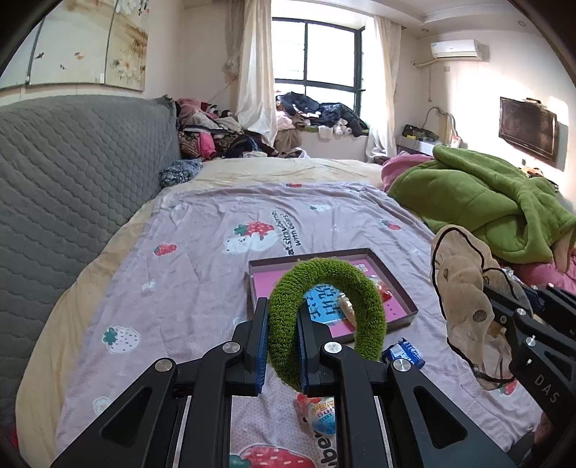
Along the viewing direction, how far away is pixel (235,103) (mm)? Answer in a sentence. Seen from the camera, pixel (235,103) lies at a depth of 2157 mm.
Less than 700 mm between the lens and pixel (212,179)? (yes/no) No
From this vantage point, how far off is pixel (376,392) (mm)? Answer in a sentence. Pixel (376,392) sits 61 mm from the camera.
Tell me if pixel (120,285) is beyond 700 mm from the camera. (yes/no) No
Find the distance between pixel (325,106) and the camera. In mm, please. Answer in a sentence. The distance from the camera to pixel (325,106) is 2649 mm.
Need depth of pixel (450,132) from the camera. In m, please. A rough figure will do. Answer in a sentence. Looking through the camera, pixel (450,132) is about 2.18 m away.
